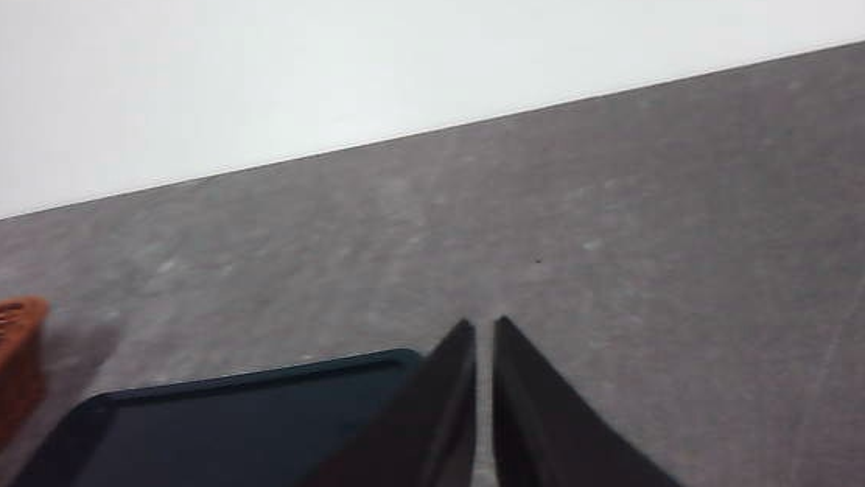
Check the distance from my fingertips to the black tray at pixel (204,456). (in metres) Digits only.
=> 0.370
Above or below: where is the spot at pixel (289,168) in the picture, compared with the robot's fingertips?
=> above
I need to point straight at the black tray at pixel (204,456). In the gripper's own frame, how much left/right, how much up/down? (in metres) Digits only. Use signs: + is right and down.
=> [-0.166, 0.239]
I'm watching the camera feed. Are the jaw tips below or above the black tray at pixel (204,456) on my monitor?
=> above
